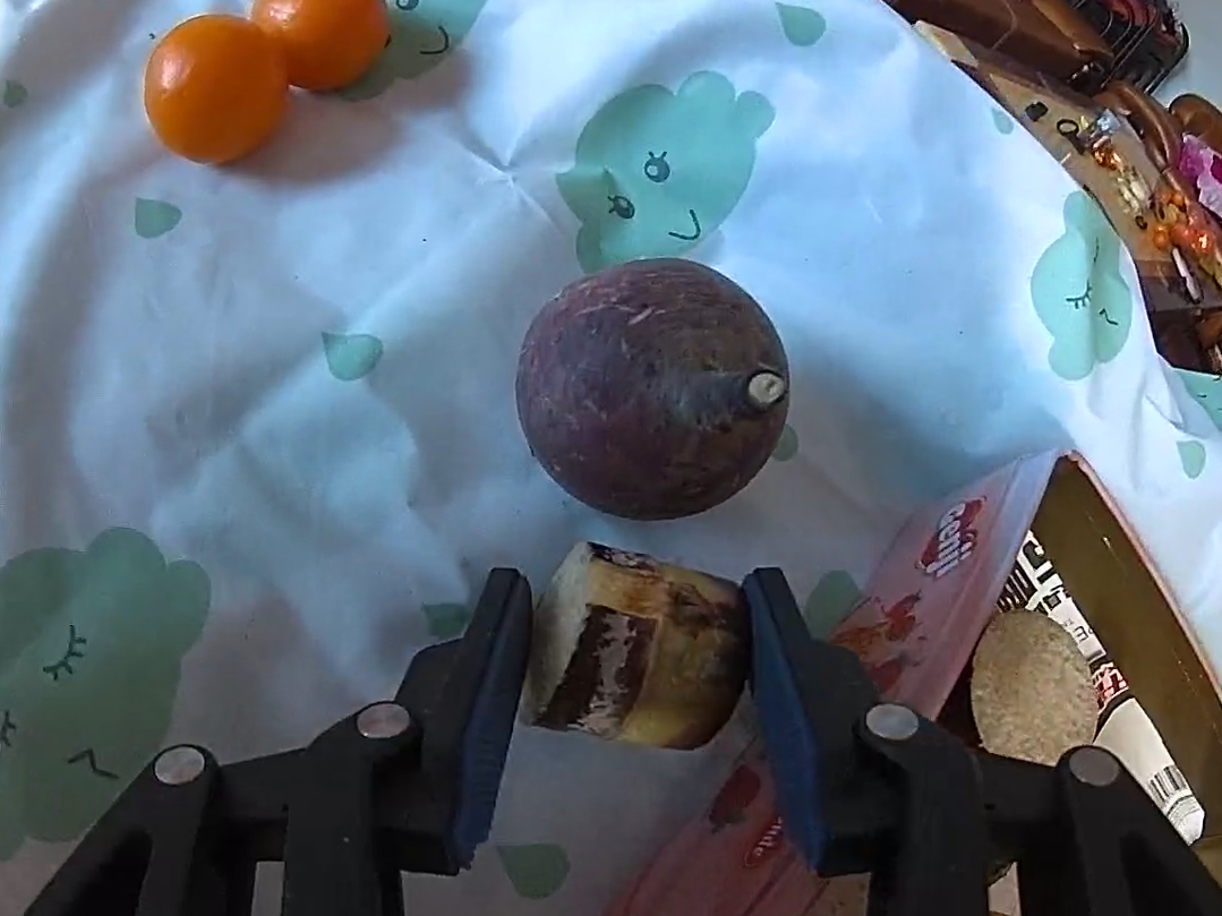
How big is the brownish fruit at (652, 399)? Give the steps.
True span ≈ 4.6 cm
Edges: (652, 259), (652, 519)
Span in the image = 519 - 259 = 260 px
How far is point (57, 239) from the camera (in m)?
0.113
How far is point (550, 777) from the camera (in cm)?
11.3
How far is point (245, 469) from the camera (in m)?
0.114
